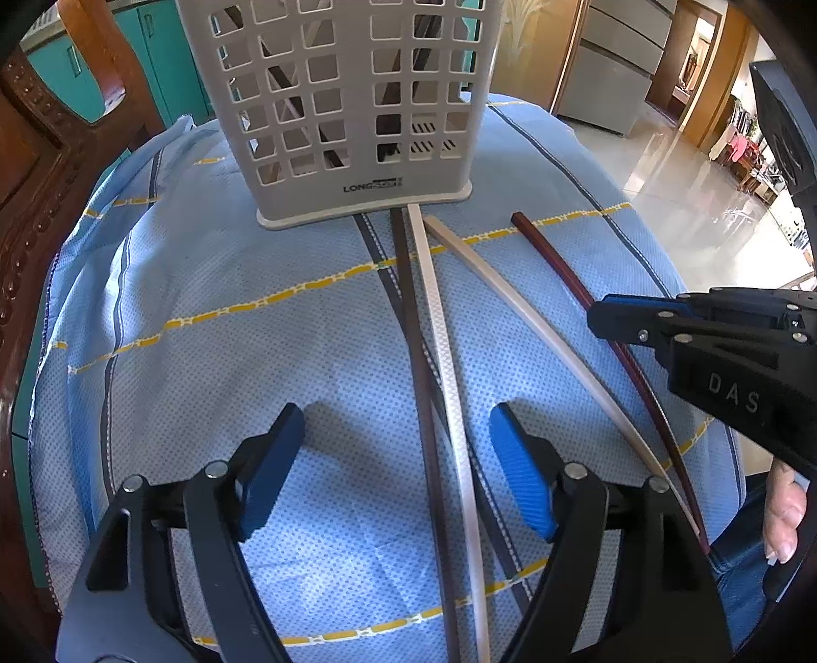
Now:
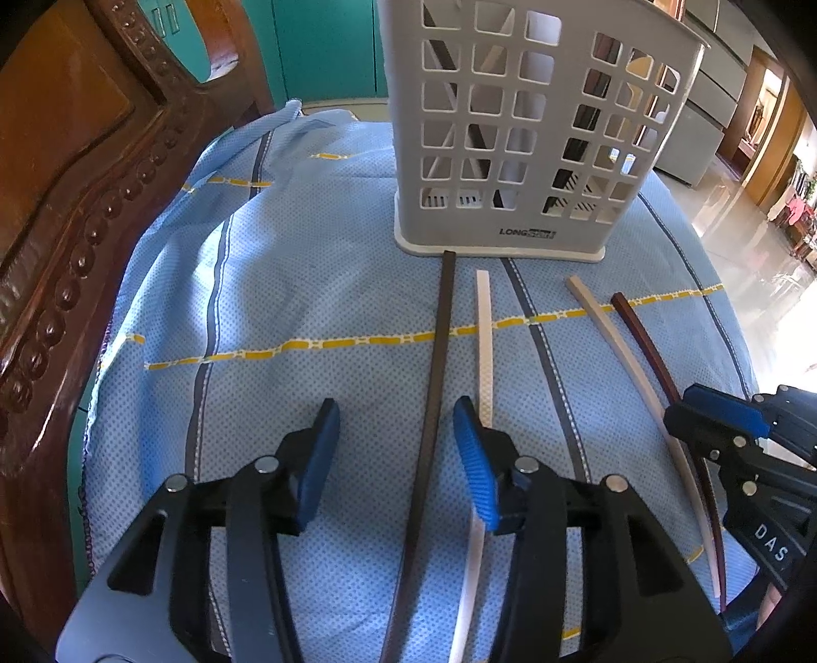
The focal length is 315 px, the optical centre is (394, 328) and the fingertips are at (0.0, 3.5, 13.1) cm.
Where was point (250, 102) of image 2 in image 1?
[140, 127]
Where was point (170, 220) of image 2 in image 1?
[86, 245]
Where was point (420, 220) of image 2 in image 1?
[267, 196]
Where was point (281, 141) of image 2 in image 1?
[173, 155]
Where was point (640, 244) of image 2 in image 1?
[523, 179]
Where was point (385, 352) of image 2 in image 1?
[243, 317]
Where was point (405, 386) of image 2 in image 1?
[263, 345]
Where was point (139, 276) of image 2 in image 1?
[64, 295]
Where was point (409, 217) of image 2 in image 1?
[258, 196]
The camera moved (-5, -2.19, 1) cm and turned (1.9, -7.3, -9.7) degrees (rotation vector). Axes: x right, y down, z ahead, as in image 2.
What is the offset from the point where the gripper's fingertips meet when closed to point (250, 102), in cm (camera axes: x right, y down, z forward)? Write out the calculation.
Match in image 1: (140, 127)
Lens distortion: too large to triangulate
Estimated depth: about 17.2 cm
Right of the camera: about -10.9 cm
Down from the camera: about -17.1 cm
Offset = (right, down, depth) - fingertips = (-10.9, -17.1, 17.2) - (0.0, 3.5, 13.1) = (-10.9, -20.6, 4.1) cm
Between the fingers? no
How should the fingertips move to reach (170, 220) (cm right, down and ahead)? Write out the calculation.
Match in image 1: (86, 245)
Lens distortion: too large to triangulate
Estimated depth: about 17.2 cm
Right of the camera: about -16.0 cm
Down from the camera: about -7.8 cm
Offset = (right, down, depth) - fingertips = (-16.0, -7.8, 17.2) - (0.0, 3.5, 13.1) = (-16.0, -11.3, 4.1) cm
Between the fingers? no
